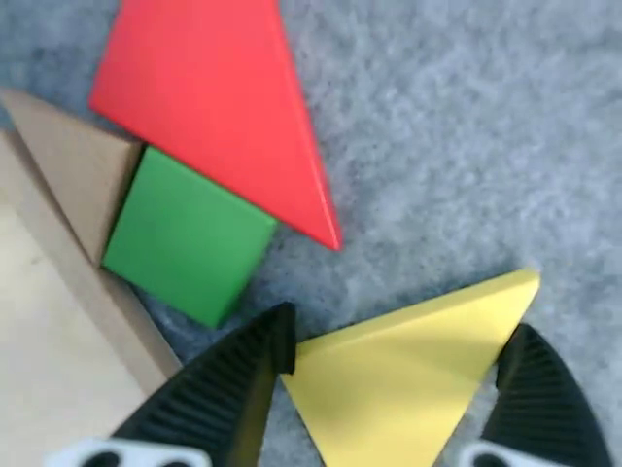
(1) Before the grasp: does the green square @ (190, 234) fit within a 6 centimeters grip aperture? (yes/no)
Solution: Yes
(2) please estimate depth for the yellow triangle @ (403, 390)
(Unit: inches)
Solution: It's about 4.4 inches away.
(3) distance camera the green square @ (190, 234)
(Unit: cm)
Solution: Maybe 10.6 centimeters.
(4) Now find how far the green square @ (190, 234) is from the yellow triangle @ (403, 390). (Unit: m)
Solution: That's roughly 0.066 meters.
